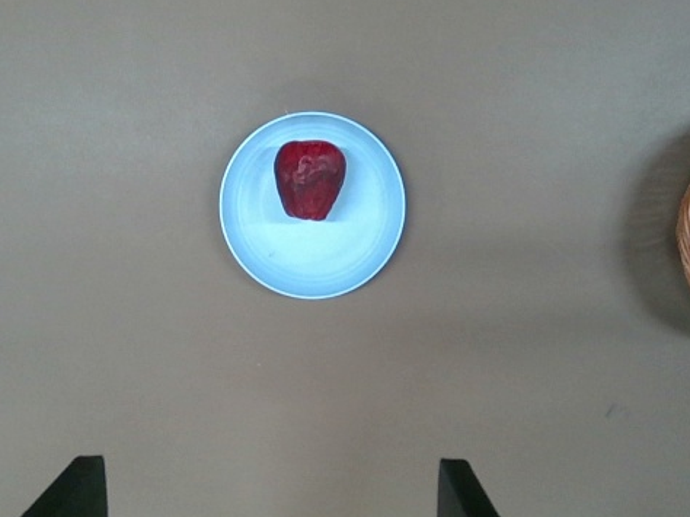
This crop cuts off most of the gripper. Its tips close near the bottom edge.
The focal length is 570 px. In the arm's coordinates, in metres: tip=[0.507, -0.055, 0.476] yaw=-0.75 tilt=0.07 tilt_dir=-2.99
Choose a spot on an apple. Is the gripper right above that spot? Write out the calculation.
Apple: pixel (310, 178)
Spot straight below the gripper: (317, 273)
Offset right in the picture ≈ -0.003 m
Offset up in the picture ≈ 0.103 m
Picture right, in the arm's axes = (cos(yaw), sin(yaw)) = (cos(-0.75), sin(-0.75)) = (0.732, -0.682)
Picture up, in the arm's axes = (-sin(yaw), cos(yaw)) = (0.682, 0.732)
Move = offset right × picture right + offset up × picture up = -0.003 × (0.732, -0.682) + 0.103 × (0.682, 0.732) = (0.068, 0.077) m
Target = tip + move = (0.507, -0.055) + (0.068, 0.077) = (0.575, 0.022) m
Length of the move = √(0.068² + 0.077²) = 0.103 m
Lined up (within 0.02 m)? 0.103 ≥ 0.02, so no
